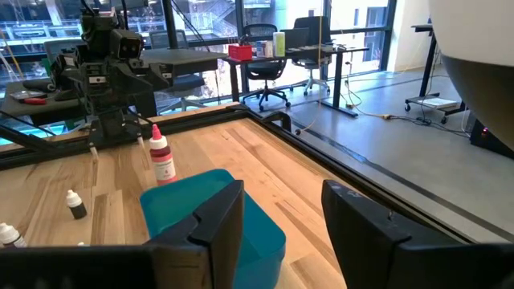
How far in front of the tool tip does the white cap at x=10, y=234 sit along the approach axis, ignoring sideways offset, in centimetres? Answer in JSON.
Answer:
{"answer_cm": 17.8}
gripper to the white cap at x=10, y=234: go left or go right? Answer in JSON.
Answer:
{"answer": "left"}
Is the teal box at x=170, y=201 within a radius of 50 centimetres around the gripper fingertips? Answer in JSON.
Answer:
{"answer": true}
